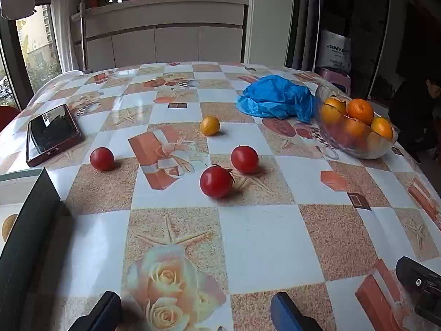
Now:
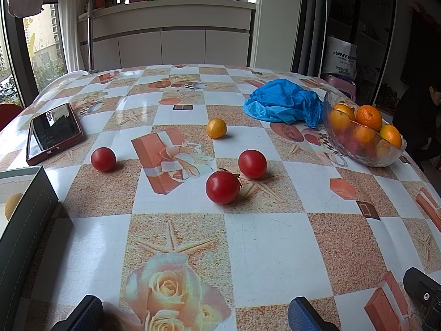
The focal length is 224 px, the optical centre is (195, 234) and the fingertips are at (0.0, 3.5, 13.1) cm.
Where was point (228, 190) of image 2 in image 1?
[221, 184]
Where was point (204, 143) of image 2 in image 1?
[198, 141]
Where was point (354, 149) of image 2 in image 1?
[345, 142]
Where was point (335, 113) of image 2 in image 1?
[325, 107]
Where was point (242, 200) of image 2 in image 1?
[235, 194]
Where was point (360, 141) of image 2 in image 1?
[351, 134]
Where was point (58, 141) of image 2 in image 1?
[56, 142]
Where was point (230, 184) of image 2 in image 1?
[223, 179]
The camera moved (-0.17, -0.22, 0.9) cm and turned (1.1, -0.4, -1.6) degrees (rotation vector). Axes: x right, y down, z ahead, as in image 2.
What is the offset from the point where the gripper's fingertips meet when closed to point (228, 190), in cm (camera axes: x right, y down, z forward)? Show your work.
In image 1: (221, 184)
Lens distortion: small
Without the rotation = (221, 184) rotated by (-1.1, 0.4, 1.6) degrees = (224, 189)
Disparity in x = 224 - 228 = -4 px, too small to triangulate
Estimated depth ~ 14.5 cm
Right of the camera = (x - centre x) * depth / focal length = (228 - 195) * 14.5 / 224 = 2.1 cm
Down from the camera = (y - centre y) * depth / focal length = (190 - 234) * 14.5 / 224 = -2.8 cm
Offset = (right, down, depth) - fingertips = (2.1, -2.8, 14.5) - (0.0, 3.5, 13.1) = (2.1, -6.3, 1.4) cm
Between the fingers? no
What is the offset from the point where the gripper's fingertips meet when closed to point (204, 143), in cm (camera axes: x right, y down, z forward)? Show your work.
In image 1: (198, 141)
Lens distortion: small
Without the rotation = (198, 141) rotated by (-1.1, 0.4, 1.6) degrees = (202, 146)
Disparity in y = 146 - 143 = 3 px, too small to triangulate
Estimated depth ~ 20.6 cm
Right of the camera ~ 0.9 cm
Down from the camera ~ -8.8 cm
Offset = (right, down, depth) - fingertips = (0.9, -8.8, 20.6) - (0.0, 3.5, 13.1) = (0.9, -12.3, 7.5) cm
Between the fingers? no
